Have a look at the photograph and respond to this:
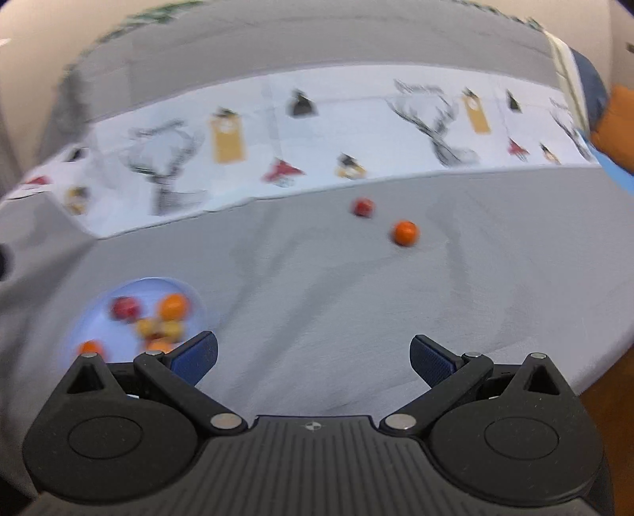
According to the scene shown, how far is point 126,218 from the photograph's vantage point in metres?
0.54

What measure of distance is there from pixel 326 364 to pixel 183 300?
182mm

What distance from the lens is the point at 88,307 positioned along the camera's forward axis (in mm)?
348

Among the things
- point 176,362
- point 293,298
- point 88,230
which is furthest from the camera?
point 88,230

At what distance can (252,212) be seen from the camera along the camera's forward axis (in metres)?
0.51

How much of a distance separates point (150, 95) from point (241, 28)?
0.26 meters

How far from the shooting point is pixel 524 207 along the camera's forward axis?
457mm

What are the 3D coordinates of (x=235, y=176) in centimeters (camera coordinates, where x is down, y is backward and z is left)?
(-18.6, -58.3, 16.3)

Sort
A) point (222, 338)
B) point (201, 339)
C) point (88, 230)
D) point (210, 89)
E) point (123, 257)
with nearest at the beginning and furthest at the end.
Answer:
point (201, 339) → point (222, 338) → point (123, 257) → point (88, 230) → point (210, 89)

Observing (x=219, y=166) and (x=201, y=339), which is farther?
(x=219, y=166)

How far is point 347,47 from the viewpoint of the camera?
21.96 inches

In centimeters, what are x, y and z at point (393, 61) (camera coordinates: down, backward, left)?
(-49.7, -57.9, -19.4)

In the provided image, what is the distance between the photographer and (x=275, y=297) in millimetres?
347

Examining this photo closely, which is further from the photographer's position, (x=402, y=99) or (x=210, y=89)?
(x=402, y=99)

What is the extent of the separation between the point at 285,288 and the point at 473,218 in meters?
0.33

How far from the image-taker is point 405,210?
47.1 centimetres

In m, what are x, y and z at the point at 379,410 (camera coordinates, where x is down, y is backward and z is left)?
(0.124, -0.228, -0.056)

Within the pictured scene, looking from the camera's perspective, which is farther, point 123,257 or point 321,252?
point 123,257

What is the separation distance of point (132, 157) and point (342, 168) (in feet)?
1.57

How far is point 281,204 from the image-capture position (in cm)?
51.6

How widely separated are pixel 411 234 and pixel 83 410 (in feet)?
1.34

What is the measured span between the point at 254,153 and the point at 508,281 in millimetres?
528

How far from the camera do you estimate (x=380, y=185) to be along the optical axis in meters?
0.54
